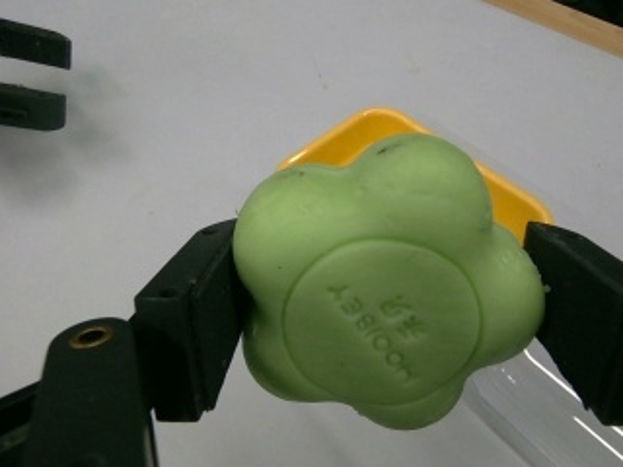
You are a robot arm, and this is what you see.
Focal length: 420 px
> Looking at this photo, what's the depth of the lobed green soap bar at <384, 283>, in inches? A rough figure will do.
The lobed green soap bar at <384, 283> sits about 3 in away.
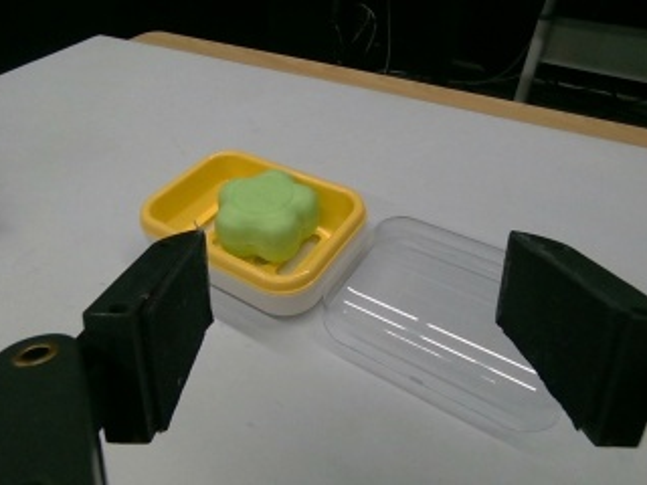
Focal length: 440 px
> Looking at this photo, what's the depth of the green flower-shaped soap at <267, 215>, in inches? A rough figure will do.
The green flower-shaped soap at <267, 215> sits about 10 in away.
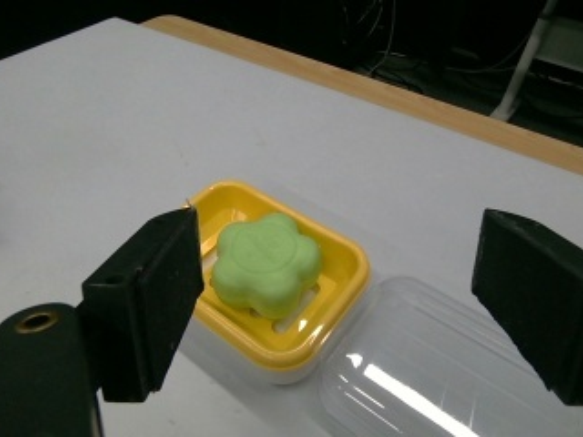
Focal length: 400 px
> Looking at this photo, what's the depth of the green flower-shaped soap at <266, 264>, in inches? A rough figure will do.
The green flower-shaped soap at <266, 264> sits about 9 in away.
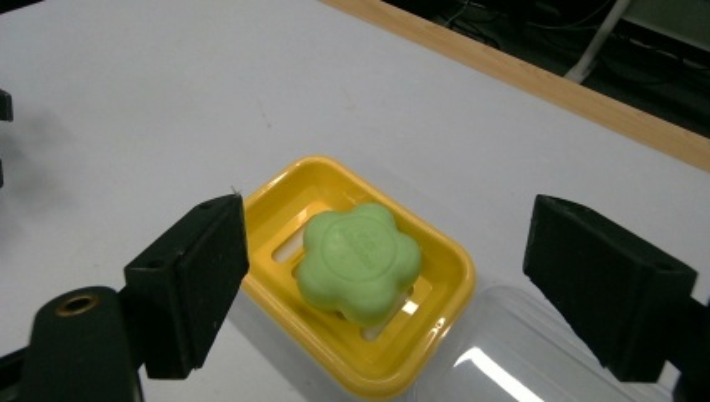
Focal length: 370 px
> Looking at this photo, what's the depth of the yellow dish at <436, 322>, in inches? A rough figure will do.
The yellow dish at <436, 322> sits about 7 in away.
